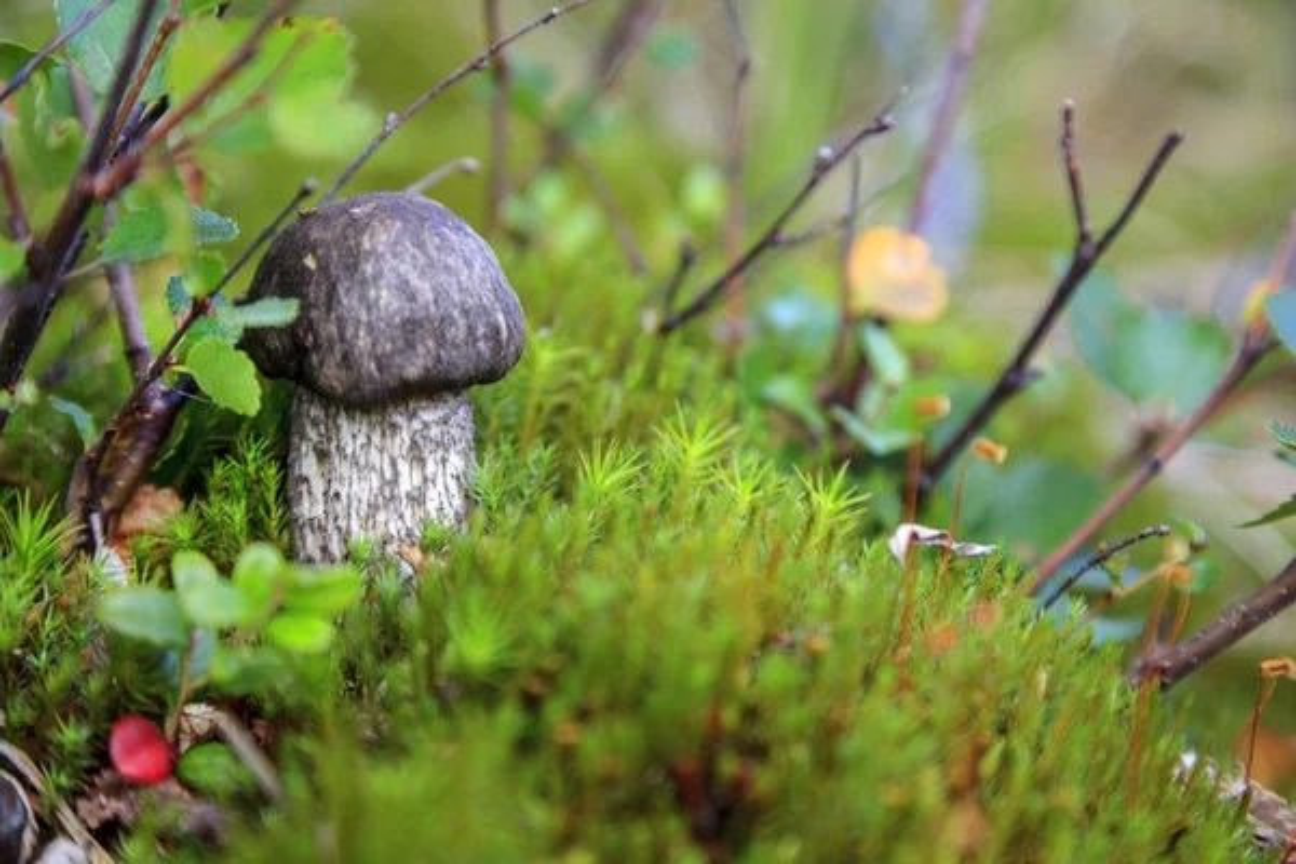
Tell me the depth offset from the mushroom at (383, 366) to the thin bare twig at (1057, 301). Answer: roughly 68 mm
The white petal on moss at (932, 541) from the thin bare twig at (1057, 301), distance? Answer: roughly 82 mm
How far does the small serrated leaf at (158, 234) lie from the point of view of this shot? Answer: roughly 238 mm
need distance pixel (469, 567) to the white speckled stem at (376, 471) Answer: roughly 37 mm
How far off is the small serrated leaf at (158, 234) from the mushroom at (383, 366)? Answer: roughly 44 mm
